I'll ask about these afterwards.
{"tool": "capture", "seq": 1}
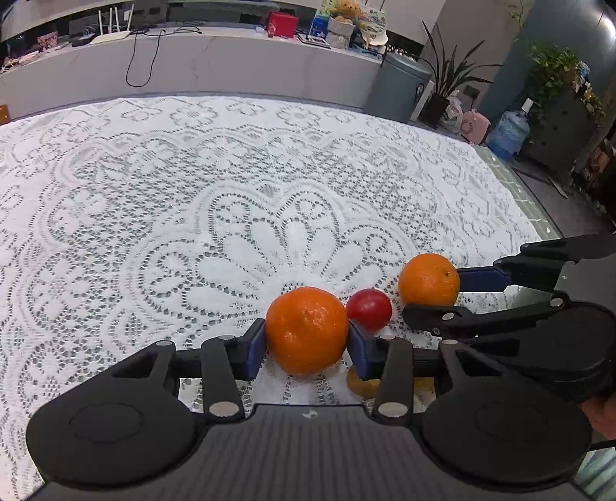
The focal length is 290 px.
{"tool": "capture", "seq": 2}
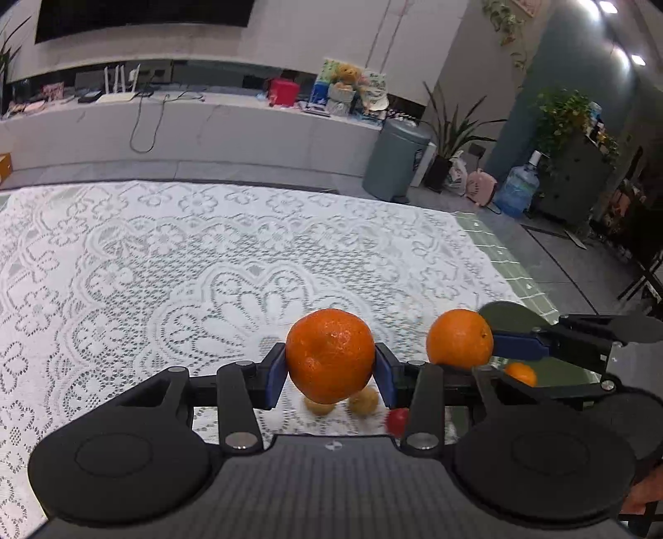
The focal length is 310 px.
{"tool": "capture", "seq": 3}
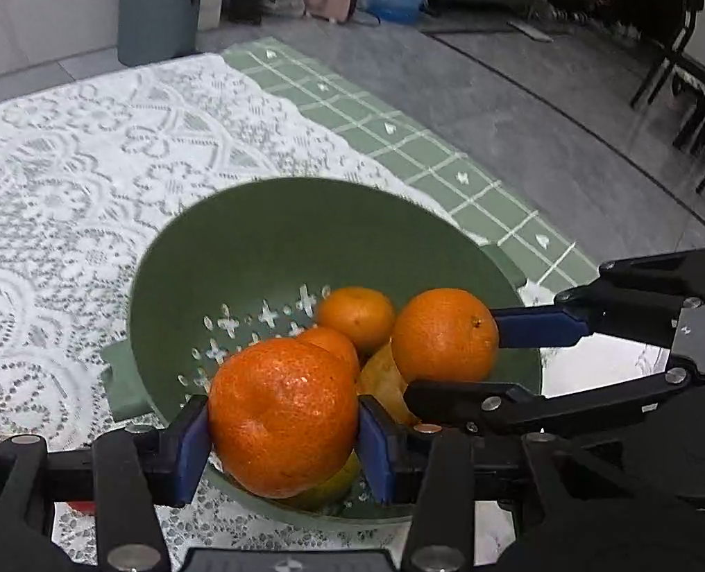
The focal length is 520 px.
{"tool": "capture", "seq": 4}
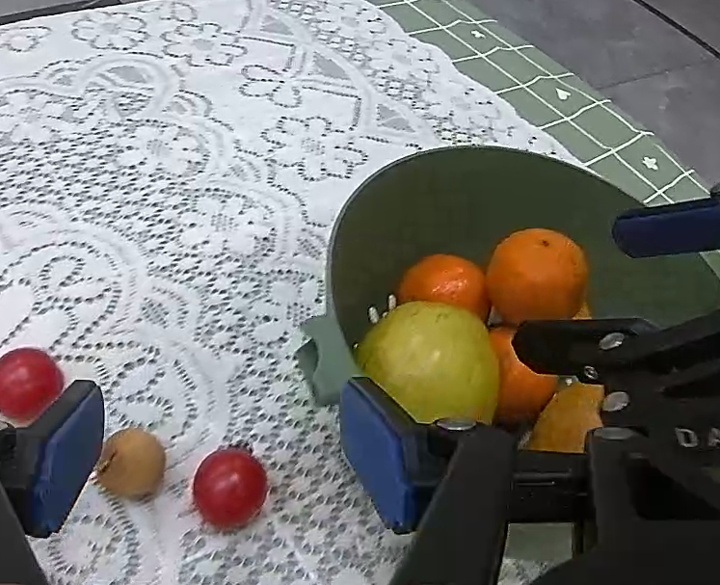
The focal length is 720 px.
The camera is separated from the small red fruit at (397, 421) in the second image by 245 millimetres.
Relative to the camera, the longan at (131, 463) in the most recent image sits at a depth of 256 millimetres.
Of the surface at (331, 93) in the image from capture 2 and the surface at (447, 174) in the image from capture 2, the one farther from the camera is the surface at (447, 174) in the image from capture 2.
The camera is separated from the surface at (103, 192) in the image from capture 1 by 202 millimetres.
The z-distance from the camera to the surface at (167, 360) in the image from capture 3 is 233 millimetres.
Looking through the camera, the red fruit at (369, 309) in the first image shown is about 177 millimetres away.
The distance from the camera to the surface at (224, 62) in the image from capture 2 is 1280 millimetres.
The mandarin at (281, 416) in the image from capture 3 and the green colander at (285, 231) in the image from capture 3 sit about 185 millimetres from each other.
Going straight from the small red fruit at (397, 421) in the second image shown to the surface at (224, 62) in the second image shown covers 1751 millimetres.
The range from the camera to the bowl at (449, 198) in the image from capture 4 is 342 millimetres.
